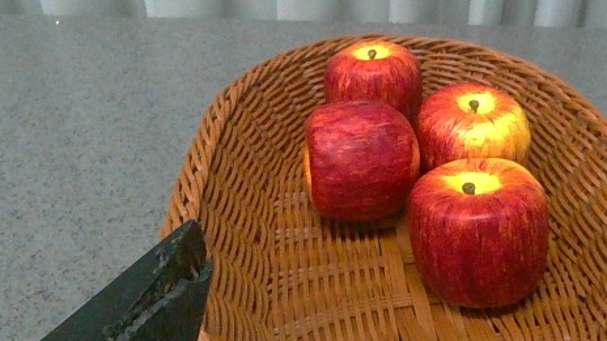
Can you estimate how wide the red apple at <476, 209> actually is? Answer in cm. Answer in a sentence.
Measured across, the red apple at <476, 209> comes to 6.4 centimetres.

Compute the depth of the apple basket in camera coordinates. Answer in cm. Answer in a sentence.
The apple basket is at a depth of 24.5 centimetres.

